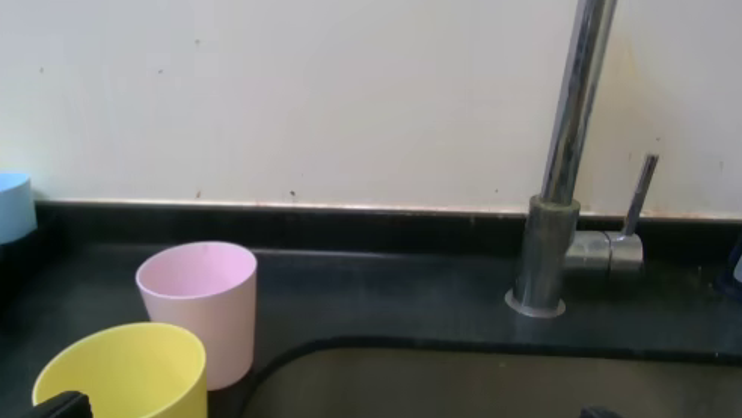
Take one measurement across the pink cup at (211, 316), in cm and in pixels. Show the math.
Real size ≈ 6.6 cm
Endpoints: (150, 316), (255, 316)
Size in pixels = 255 - 150 = 105 px
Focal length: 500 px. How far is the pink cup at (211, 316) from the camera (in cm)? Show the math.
Depth = focal length * real size / size in pixels = 500 * 6.6 / 105 = 31.4 cm
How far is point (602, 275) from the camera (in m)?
0.398
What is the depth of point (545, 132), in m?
0.446
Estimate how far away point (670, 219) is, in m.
0.469
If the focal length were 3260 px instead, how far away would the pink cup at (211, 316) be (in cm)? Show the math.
Depth = focal length * real size / size in pixels = 3260 * 6.6 / 105 = 204.9 cm
